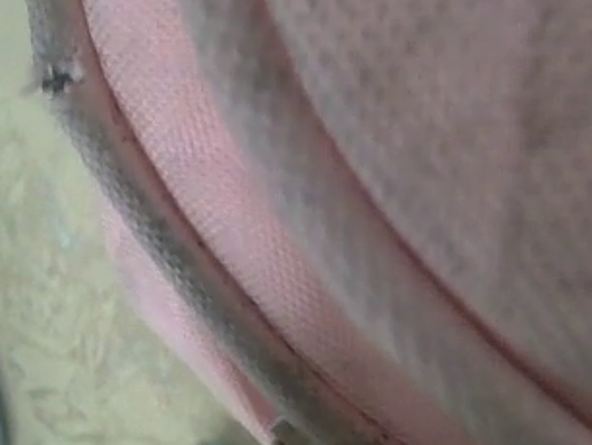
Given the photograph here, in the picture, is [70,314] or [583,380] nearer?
[583,380]

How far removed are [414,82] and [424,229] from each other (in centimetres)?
1.4

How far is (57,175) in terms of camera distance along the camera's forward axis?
279 mm

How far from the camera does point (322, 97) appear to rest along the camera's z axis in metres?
0.07

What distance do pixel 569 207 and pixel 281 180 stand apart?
0.03 metres

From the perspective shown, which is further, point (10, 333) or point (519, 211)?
point (10, 333)

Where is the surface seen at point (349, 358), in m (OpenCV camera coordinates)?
(0.005, 0.014, 0.078)

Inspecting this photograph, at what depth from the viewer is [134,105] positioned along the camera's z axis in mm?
81

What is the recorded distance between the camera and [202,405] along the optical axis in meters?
0.25

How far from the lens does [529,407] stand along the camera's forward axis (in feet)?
0.24

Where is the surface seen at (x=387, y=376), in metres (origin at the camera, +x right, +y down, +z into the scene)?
(0.009, 0.016, 0.077)

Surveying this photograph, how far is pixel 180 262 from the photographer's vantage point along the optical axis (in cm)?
8.2

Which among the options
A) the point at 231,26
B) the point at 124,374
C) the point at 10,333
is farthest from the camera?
the point at 10,333

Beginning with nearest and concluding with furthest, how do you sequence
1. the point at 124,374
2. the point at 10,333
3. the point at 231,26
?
1. the point at 231,26
2. the point at 124,374
3. the point at 10,333

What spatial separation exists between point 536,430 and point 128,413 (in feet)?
0.74

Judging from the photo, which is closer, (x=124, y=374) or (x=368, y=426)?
(x=368, y=426)

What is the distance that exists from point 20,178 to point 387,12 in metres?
0.25

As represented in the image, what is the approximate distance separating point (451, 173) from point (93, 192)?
211 mm

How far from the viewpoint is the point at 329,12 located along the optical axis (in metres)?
0.07

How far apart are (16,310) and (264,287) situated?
0.859 feet

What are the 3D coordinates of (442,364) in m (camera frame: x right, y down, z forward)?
(0.014, 0.014, 0.072)

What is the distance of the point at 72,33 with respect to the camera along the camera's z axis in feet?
0.27

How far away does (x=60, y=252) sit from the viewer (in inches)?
11.28
